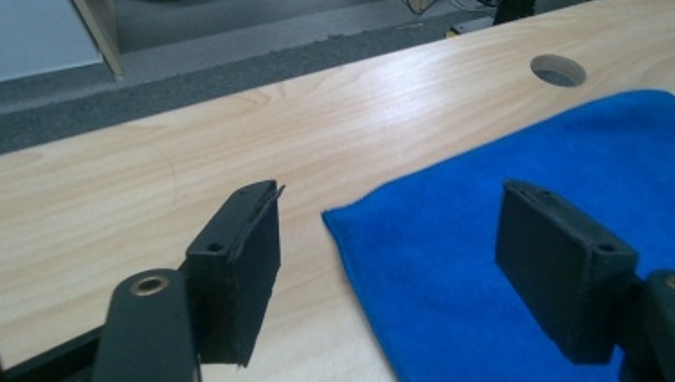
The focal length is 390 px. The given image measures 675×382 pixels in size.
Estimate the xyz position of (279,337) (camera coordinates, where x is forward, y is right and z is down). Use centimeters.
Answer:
(20.3, -3.0, 7.6)

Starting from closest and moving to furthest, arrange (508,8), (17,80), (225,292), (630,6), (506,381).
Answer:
(225,292), (506,381), (630,6), (17,80), (508,8)

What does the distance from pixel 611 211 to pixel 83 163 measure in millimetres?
359

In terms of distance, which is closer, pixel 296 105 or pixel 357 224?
pixel 357 224

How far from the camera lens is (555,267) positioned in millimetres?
77

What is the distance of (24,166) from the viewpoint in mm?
274

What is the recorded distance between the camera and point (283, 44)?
138.8cm

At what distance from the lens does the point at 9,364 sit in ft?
0.641

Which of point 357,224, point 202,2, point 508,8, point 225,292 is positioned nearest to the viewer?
point 225,292

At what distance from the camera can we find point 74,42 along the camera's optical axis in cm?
115.0

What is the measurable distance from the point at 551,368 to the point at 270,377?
138 mm

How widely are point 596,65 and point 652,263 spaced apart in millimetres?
210

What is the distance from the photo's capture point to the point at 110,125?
113.7 cm

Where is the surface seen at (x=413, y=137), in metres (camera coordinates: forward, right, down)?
(0.292, 0.057, -0.040)

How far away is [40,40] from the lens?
1.114 meters

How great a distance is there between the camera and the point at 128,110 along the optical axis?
1.174 m

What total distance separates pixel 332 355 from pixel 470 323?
74mm

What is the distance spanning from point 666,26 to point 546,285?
1.566 feet

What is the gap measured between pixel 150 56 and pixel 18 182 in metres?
1.249

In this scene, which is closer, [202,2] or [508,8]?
[508,8]

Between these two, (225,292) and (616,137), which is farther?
(616,137)

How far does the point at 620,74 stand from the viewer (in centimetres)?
34.2

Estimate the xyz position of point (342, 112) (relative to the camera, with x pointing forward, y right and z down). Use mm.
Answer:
(309, 4, -62)
